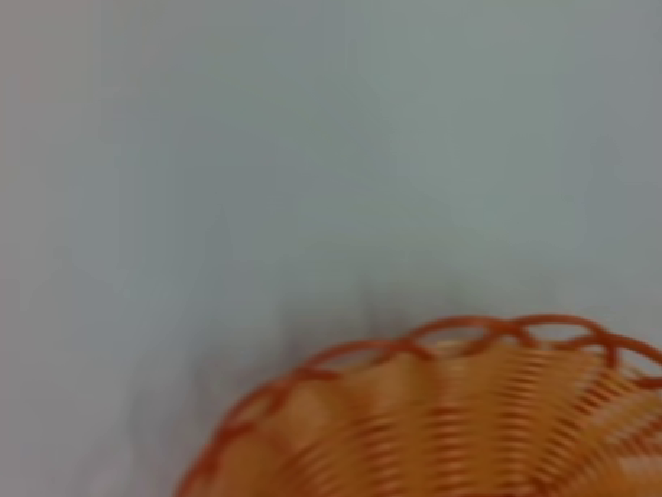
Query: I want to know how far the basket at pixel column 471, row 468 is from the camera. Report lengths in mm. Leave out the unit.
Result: 249
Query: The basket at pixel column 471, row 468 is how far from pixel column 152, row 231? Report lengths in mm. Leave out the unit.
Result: 114
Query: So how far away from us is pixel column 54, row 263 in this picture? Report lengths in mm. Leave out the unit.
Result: 257
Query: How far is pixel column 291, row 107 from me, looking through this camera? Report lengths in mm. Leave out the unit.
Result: 274
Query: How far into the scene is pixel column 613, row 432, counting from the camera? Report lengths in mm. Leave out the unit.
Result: 255
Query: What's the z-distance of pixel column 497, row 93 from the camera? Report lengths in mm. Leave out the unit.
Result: 287
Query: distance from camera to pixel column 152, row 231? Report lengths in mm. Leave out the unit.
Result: 262
